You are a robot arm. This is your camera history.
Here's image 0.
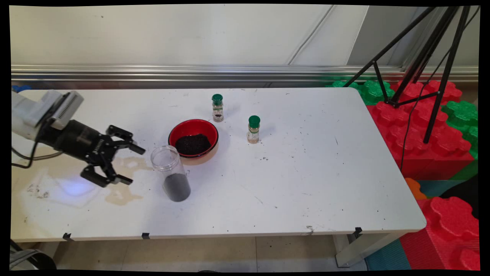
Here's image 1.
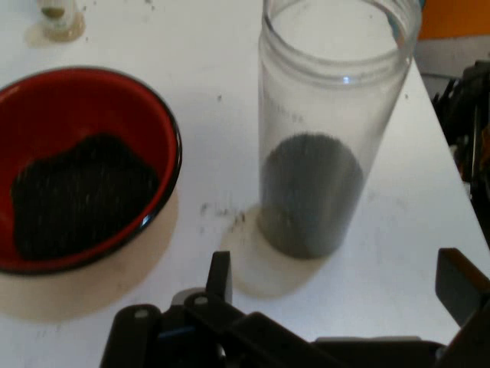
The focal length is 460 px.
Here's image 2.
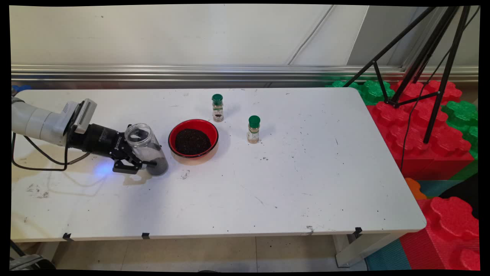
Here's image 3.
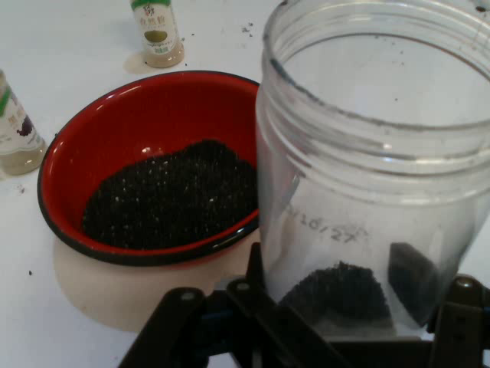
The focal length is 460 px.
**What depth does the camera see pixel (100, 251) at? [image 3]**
Close to 23.3 cm.

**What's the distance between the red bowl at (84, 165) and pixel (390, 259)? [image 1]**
Just about 22.6 cm.

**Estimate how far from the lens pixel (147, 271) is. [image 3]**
I'd say 28.8 cm.

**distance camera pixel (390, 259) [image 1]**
Roughly 31.6 cm from the viewpoint.

